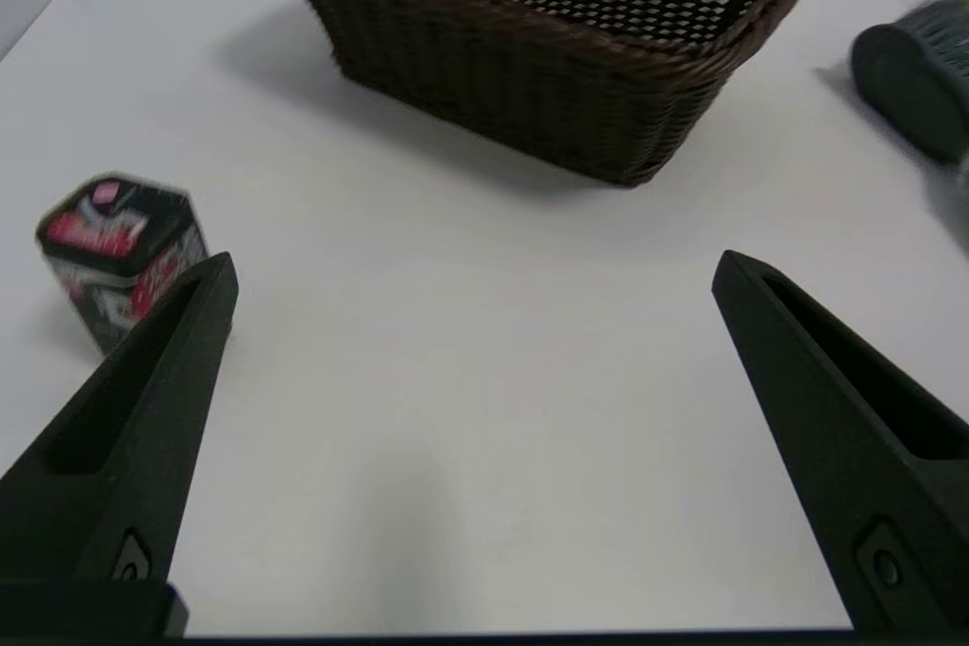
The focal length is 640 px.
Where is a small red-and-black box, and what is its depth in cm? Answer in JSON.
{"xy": [118, 236], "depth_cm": 21.4}
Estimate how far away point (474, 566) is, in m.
0.218
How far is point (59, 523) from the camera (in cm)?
6.6
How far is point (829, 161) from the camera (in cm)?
39.0
